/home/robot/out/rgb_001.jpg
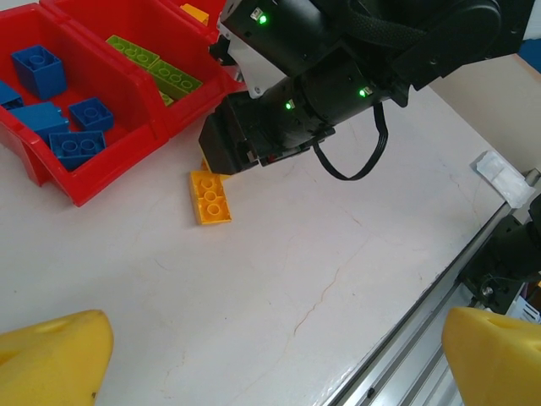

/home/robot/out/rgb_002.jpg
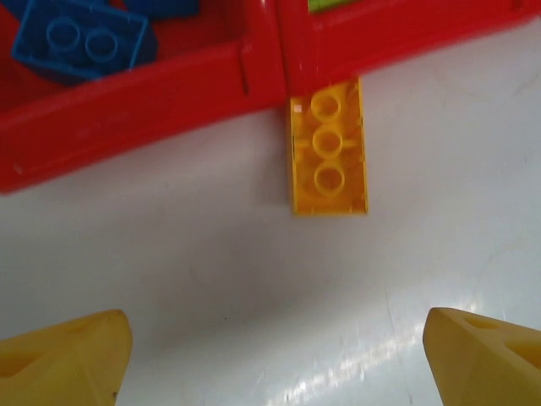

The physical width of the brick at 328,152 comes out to 0.031m.
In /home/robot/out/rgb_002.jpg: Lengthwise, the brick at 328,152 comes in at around 0.056m.
